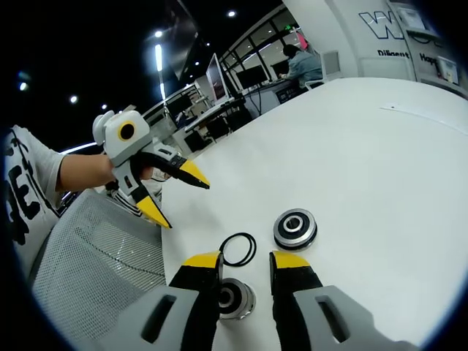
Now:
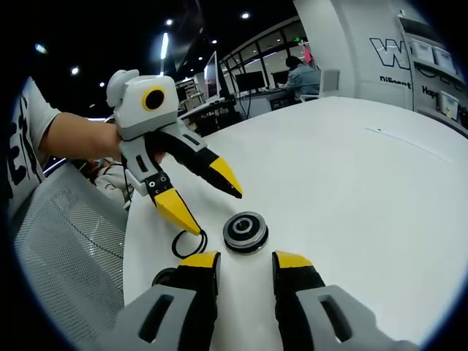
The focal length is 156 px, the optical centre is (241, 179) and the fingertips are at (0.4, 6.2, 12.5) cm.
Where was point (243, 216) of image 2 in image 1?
[292, 213]
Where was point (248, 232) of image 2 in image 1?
[299, 230]
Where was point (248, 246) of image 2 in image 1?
[300, 244]
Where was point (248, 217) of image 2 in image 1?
[298, 214]
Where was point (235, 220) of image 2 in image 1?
[285, 218]
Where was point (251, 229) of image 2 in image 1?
[302, 227]
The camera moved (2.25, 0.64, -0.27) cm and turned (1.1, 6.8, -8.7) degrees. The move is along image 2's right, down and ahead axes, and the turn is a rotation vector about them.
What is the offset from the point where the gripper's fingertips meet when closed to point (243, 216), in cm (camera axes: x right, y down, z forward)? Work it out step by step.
In image 1: (292, 213)
Lens distortion: too large to triangulate
Depth by eye ≈ 15.2 cm
Right of the camera = (x − centre x) × depth / focal length = (243 − 241) × 15.2 / 156 = 0.2 cm
Down from the camera = (y − centre y) × depth / focal length = (216 − 179) × 15.2 / 156 = 3.6 cm
Offset = (right, down, depth) − fingertips = (0.2, 3.6, 15.2) − (0.4, 6.2, 12.5) = (-0.2, -2.6, 2.7) cm
Between the fingers? no
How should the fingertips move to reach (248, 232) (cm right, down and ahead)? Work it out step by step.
In image 1: (299, 230)
Lens distortion: too large to triangulate
Depth by eye ≈ 13.4 cm
Right of the camera ≈ 0.6 cm
Down from the camera ≈ 4.8 cm
Offset = (right, down, depth) − fingertips = (0.6, 4.8, 13.4) − (0.4, 6.2, 12.5) = (0.2, -1.4, 0.9) cm
Between the fingers? maybe
